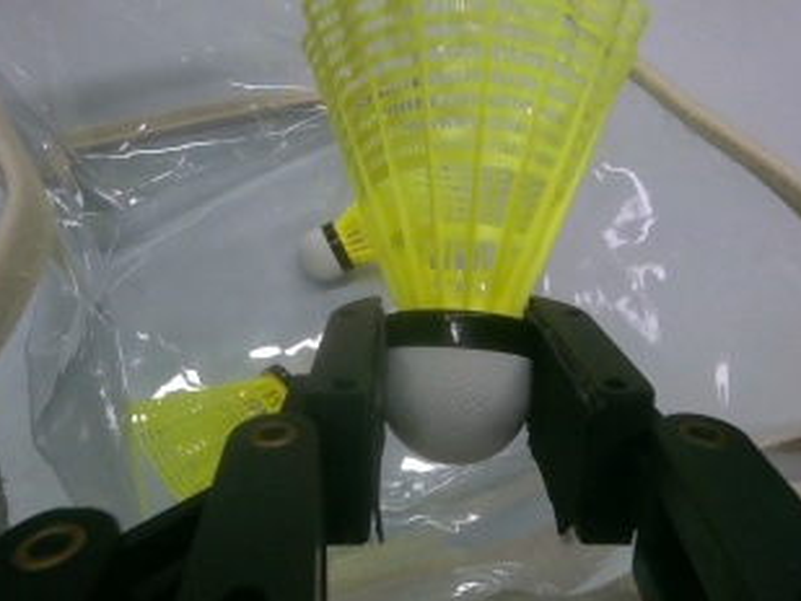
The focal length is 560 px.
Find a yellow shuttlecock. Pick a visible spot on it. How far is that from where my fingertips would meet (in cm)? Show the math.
Where the fingertips would meet: at (448, 348), depth ~ 11.4 cm
Yellow shuttlecock: at (335, 249), depth ~ 27.4 cm
Forward = object depth - fingertip depth = 27.4 - 11.4 = 16.0 cm
Right of the fingertips ~ -4.1 cm
Down from the fingertips ~ -3.7 cm
Straight-line distance = sqrt(forward**2 + right**2 + down**2) = sqrt(16.0**2 + (-4.1)**2 + (-3.7)**2) = 16.9 cm
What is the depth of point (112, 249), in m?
0.28
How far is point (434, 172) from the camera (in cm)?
9.3
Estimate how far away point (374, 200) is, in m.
0.10
